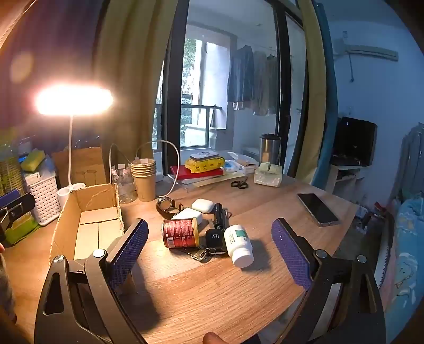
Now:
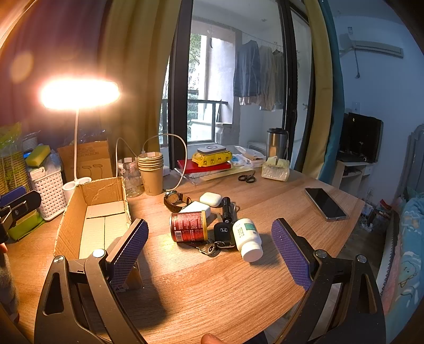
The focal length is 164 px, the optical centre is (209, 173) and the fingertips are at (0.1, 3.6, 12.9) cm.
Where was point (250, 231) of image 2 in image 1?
[241, 238]
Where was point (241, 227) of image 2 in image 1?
[232, 234]
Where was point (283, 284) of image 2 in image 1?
[274, 289]
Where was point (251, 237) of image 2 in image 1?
[242, 244]
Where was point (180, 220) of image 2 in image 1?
[172, 227]
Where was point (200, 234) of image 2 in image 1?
[192, 241]
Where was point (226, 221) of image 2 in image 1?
[217, 227]
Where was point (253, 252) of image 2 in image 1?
[244, 258]
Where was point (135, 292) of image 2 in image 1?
[129, 297]
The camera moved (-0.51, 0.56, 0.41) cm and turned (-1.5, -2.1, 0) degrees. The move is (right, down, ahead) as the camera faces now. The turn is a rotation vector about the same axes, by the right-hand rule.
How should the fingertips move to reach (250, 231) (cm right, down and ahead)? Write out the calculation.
Match in image 1: (241, 238)
Lens distortion: small
With the camera's turn undone = (241, 238) rotated by (1.5, 2.1, 0) degrees = (247, 234)
Disparity in x = 247 - 250 = -3 px, too small to triangulate
Estimated depth ≈ 25.2 cm
Right of the camera ≈ 6.7 cm
Down from the camera ≈ 9.7 cm
From the fingertips = (right, down, depth) - fingertips = (6.7, 9.7, 25.2) - (0.1, 3.6, 12.9) = (6.6, 6.1, 12.3) cm
Is that point where the fingertips would close? no
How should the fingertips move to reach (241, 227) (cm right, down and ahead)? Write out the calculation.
Match in image 1: (232, 234)
Lens distortion: small
With the camera's turn undone = (232, 234) rotated by (1.5, 2.1, 0) degrees = (238, 229)
Disparity in x = 238 - 241 = -3 px, too small to triangulate
Estimated depth ≈ 26.5 cm
Right of the camera ≈ 5.4 cm
Down from the camera ≈ 9.4 cm
From the fingertips = (right, down, depth) - fingertips = (5.4, 9.4, 26.5) - (0.1, 3.6, 12.9) = (5.3, 5.8, 13.6) cm
Is that point where the fingertips would close? no
